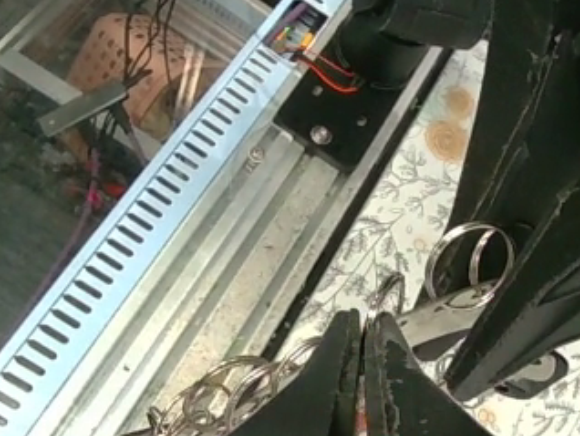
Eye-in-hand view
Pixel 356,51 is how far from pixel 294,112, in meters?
about 0.065 meters
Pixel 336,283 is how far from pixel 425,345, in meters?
about 0.311 meters
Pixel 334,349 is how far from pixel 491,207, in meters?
about 0.067 meters
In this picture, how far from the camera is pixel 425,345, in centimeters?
about 18.2 centimeters
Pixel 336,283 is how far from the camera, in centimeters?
about 49.2 centimeters
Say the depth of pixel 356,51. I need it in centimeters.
about 53.0 centimeters
